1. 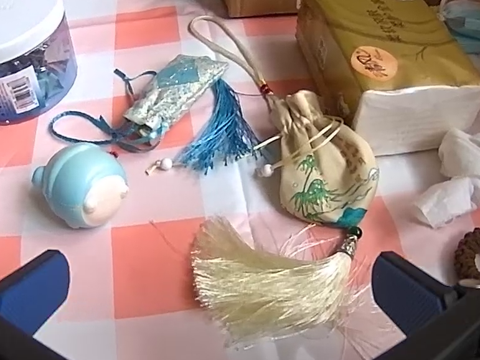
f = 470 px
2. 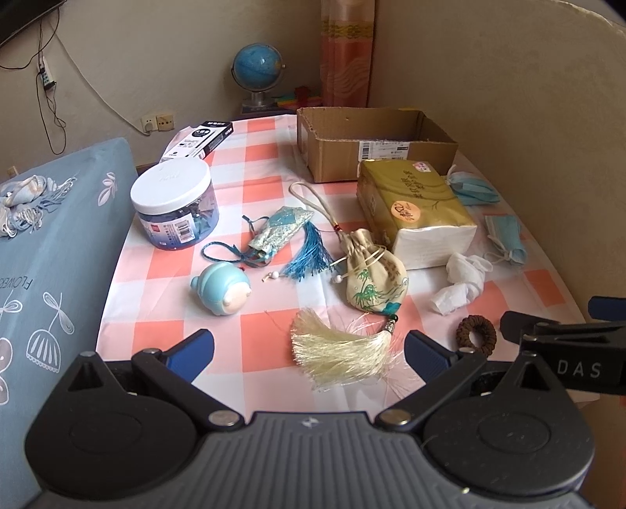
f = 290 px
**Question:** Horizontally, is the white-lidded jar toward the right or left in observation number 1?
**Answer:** Left.

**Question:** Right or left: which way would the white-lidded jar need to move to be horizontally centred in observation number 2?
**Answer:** Right.

